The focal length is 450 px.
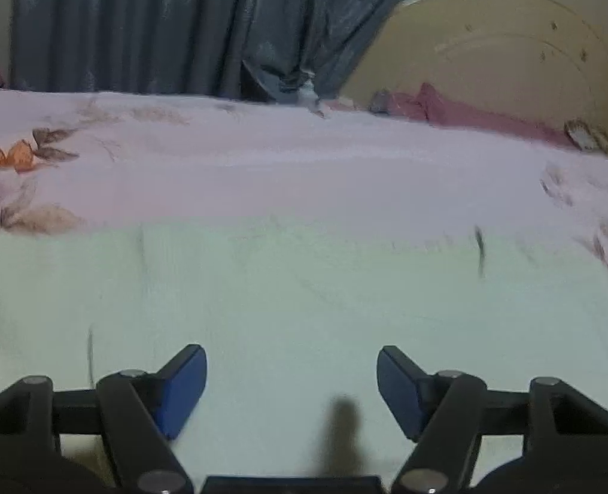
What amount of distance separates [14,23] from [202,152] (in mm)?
1338

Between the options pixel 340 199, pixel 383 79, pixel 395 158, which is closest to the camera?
pixel 340 199

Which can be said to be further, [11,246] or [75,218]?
[75,218]

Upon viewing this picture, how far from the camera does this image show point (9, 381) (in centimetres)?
15.1

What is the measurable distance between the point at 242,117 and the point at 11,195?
23.3 centimetres

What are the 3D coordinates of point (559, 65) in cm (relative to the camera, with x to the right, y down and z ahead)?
(121.6, -86.2, 173.8)

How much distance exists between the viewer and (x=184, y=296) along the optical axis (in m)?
0.216

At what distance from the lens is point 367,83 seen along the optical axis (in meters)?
1.605

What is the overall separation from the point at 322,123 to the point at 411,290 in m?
0.247

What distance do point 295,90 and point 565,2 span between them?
1.373m

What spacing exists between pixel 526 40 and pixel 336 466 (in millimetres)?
2028

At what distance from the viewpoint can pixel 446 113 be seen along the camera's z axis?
5.178 ft

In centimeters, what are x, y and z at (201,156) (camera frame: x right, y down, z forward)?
(-7.8, -6.9, 33.0)

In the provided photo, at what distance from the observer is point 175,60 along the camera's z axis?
4.472 ft

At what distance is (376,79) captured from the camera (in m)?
1.606

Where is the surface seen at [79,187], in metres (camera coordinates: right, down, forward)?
(-0.145, -0.039, 0.261)

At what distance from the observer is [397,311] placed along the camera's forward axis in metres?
0.243

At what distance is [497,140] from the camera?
0.555m

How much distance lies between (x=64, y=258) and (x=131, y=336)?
6.5 cm

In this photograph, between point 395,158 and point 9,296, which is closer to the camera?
point 9,296

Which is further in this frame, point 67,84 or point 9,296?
point 67,84

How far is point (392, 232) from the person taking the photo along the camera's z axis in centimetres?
31.1

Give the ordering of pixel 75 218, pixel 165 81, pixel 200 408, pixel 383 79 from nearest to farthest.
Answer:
1. pixel 200 408
2. pixel 75 218
3. pixel 165 81
4. pixel 383 79
